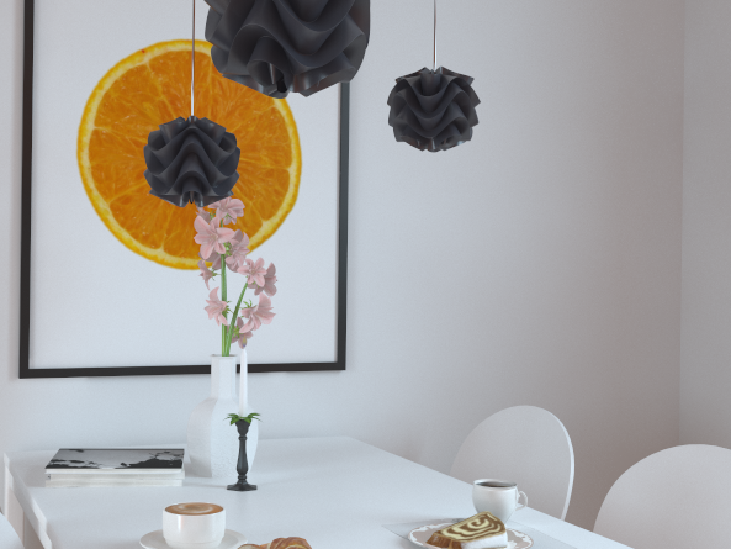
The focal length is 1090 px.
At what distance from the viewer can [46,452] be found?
2.40 metres

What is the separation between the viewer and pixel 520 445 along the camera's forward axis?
2612 mm

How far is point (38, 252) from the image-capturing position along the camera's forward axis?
7.97 ft

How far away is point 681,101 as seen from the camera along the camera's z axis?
3.18 m

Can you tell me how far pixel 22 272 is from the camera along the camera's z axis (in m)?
2.41

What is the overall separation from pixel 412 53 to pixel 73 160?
3.03 feet

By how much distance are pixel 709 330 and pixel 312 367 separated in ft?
3.76

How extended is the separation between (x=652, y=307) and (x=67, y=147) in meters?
1.69

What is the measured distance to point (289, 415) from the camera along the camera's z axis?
106 inches

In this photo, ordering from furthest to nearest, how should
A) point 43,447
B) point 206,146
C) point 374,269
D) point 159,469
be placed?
1. point 374,269
2. point 43,447
3. point 159,469
4. point 206,146

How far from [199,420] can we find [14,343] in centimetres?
53

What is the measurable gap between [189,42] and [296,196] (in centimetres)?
45

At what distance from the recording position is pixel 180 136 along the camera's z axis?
1.83 metres

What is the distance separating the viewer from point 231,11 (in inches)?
73.3

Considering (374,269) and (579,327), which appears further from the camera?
(579,327)

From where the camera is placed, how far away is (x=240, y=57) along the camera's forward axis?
1.89m

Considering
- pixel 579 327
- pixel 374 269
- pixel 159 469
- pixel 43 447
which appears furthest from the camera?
pixel 579 327

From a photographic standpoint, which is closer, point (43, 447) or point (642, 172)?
point (43, 447)

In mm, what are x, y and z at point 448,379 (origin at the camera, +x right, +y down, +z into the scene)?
(215, 274, 2885)

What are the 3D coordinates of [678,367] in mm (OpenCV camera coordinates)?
(890, 263, 3194)

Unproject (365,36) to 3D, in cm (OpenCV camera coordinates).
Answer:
(0, -42, 193)

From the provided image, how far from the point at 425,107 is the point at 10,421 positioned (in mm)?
1180

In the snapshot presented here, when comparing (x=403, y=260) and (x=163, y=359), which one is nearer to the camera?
(x=163, y=359)
